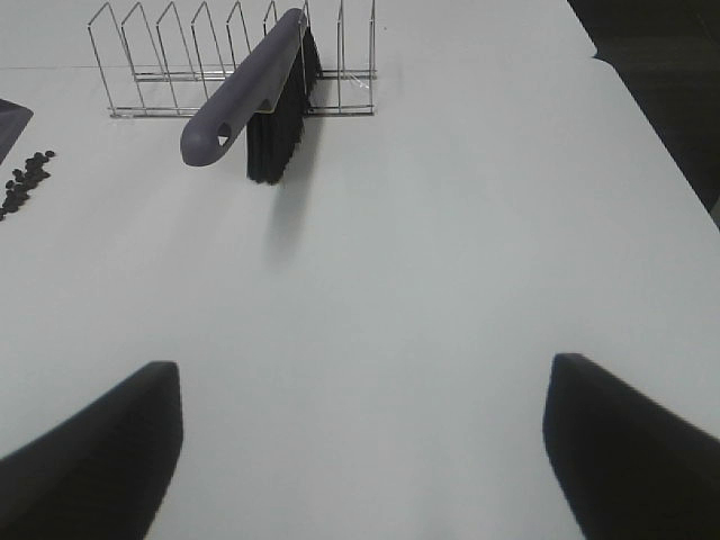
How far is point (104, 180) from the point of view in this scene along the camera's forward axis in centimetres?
56.3

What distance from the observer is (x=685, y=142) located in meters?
1.942

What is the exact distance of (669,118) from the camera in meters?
2.033

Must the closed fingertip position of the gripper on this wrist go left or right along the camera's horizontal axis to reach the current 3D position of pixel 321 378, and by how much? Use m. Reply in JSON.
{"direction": "left", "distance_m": 0.028}

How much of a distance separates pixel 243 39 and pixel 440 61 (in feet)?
0.872

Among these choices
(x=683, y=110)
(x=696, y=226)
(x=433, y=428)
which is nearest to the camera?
(x=433, y=428)

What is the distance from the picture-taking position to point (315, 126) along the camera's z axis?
62.0 centimetres

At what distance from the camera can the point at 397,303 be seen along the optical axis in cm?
44.8

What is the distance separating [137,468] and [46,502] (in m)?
0.028

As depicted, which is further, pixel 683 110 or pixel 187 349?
pixel 683 110

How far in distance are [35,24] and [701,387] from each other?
35.71 inches

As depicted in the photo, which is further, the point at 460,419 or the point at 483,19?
the point at 483,19

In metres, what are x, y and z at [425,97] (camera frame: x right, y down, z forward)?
(0.076, -0.178, 0.653)

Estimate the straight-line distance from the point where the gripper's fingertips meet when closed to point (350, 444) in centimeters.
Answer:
26.7

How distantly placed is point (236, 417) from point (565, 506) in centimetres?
21.5

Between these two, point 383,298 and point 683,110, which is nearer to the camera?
point 383,298

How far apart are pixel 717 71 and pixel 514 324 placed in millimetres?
2351

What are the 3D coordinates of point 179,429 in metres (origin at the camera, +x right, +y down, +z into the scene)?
(-0.038, 0.038, 0.119)

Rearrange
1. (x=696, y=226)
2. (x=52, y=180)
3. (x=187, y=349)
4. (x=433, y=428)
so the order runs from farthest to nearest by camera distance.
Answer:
1. (x=52, y=180)
2. (x=696, y=226)
3. (x=187, y=349)
4. (x=433, y=428)

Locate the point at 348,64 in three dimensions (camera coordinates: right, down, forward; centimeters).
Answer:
(-1.5, -23.2, 70.5)

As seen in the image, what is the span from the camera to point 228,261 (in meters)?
0.484

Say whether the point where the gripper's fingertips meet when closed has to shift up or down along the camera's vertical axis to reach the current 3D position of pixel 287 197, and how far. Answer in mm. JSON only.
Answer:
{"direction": "up", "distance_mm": 82}

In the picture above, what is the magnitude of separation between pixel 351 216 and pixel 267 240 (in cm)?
8.0

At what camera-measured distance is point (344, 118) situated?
2.060ft

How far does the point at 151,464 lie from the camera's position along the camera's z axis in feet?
0.344

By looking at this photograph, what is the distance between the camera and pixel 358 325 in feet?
1.423

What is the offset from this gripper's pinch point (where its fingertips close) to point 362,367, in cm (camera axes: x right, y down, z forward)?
(0.2, 5.4, 28.9)
